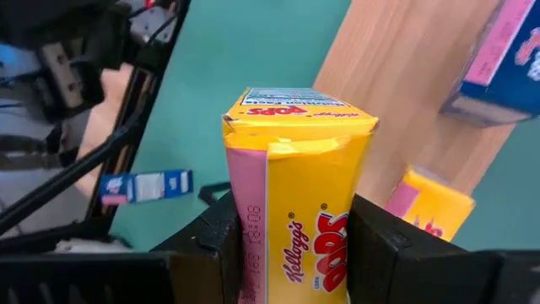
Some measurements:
Getting the blue box at 126,188 to the yellow cereal box at 428,203 means moving it which way on screen, right or left?
right

Please say whether the blue box at 126,188 is too wide for gripper fingers that open to 27 mm. Reply YES or NO.
YES

In this wrist-camera image, is the blue box at 126,188 farther from the camera than the yellow cereal box at 428,203 or closer to it?
farther

